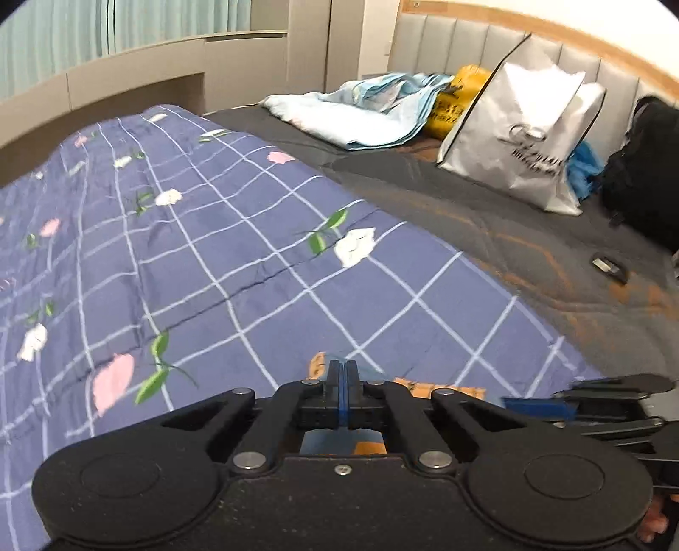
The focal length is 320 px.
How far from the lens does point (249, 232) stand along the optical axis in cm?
31.3

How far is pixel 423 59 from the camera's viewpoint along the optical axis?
3.679 feet

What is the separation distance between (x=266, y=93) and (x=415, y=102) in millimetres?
1093

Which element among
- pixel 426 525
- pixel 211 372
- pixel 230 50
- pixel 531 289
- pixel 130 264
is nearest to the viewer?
pixel 426 525

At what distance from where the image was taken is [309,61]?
1.464 metres

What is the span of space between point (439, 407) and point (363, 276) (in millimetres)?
189

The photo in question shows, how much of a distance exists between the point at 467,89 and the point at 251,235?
2.360 ft

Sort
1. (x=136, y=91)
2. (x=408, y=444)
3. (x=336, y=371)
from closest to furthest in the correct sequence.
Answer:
(x=408, y=444)
(x=336, y=371)
(x=136, y=91)

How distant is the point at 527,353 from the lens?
222mm

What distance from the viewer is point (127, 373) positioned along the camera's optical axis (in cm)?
18.0

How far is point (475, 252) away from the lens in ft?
1.280

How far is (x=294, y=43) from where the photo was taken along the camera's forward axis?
4.360 ft

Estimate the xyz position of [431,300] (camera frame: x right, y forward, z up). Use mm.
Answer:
(71, 253, -6)

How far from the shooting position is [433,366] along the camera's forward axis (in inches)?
8.49

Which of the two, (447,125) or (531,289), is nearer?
(531,289)

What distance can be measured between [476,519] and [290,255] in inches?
10.67

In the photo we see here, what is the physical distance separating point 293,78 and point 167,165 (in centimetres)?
143.9

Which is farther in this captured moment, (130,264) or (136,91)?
(136,91)

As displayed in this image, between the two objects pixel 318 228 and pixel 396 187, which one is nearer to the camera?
pixel 318 228

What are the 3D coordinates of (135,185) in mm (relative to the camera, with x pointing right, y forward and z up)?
(-318, 388, 164)

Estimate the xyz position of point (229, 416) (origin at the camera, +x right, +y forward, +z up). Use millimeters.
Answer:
(-33, 82, -35)

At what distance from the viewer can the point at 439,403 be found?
0.091 m

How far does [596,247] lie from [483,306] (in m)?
0.424
